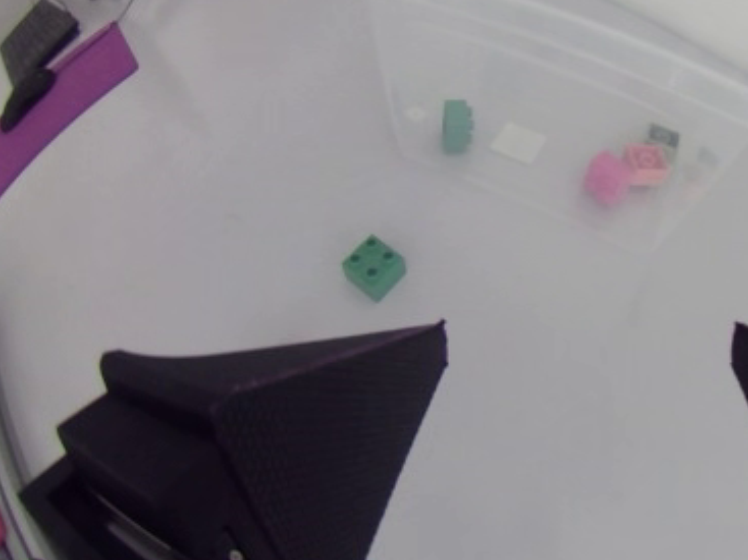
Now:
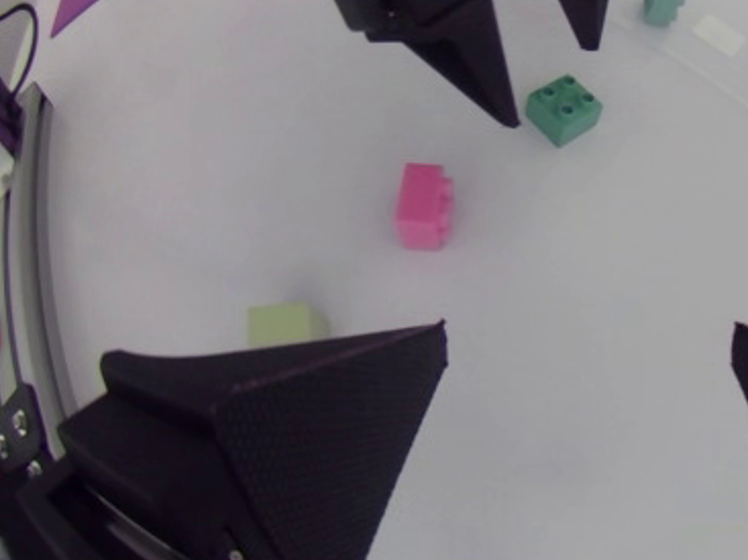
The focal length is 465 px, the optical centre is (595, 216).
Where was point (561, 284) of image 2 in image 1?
hidden
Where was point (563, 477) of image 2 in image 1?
out of view
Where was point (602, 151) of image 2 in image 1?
[415, 296]
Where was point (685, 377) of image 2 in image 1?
[521, 479]
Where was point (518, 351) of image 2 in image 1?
hidden
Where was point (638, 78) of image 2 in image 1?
[441, 214]
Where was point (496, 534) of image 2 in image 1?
out of view
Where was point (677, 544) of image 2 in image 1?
out of view
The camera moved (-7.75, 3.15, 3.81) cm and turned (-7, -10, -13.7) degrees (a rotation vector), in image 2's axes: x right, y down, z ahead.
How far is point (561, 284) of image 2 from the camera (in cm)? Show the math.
Same point in image 1: hidden, so can't triangulate
Depth ~ 23.1 cm
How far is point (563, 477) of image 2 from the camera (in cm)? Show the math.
Same point in image 1: out of view, so can't triangulate
Depth ~ 18.8 cm
